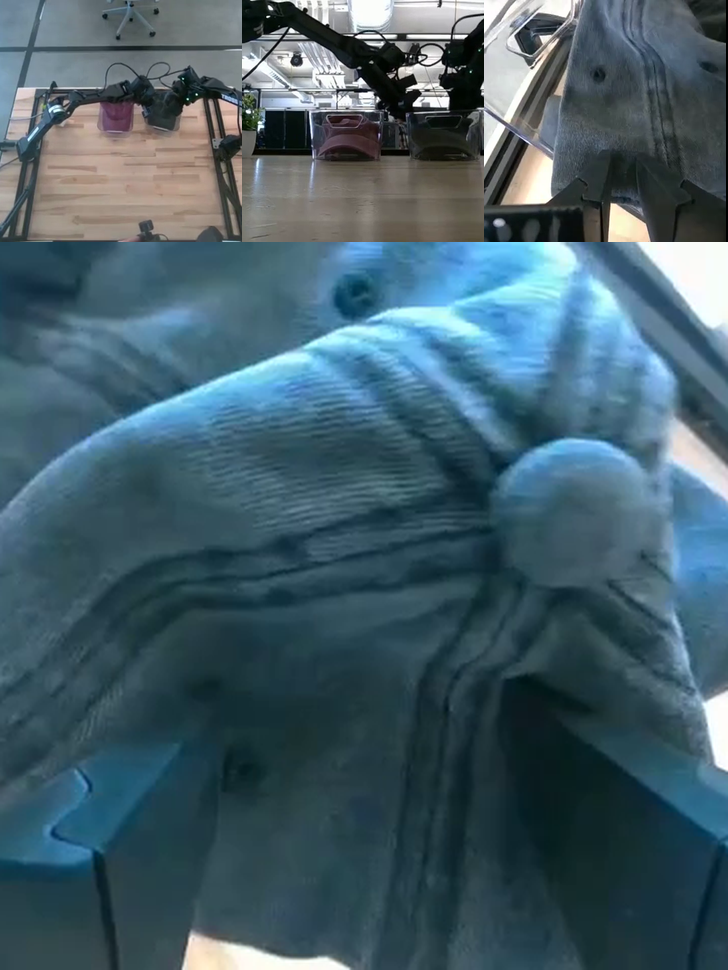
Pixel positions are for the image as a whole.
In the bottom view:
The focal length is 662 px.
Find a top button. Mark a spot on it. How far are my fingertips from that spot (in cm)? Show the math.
Where the fingertips would meet: at (376, 717), depth ≈ 10.9 cm
Top button: at (571, 507), depth ≈ 7.8 cm
Ahead = object depth − fingertip depth = 7.8 − 10.9 = -3.1 cm
Right of the fingertips ≈ 2.0 cm
Down from the fingertips ≈ -3.0 cm
Straight-line distance = √(ahead² + right² + down²) = √((-3.1)² + 2.0² + (-3.0)²) = 4.8 cm
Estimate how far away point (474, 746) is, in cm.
9.5
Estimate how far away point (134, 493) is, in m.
0.09
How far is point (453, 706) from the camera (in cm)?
9.3
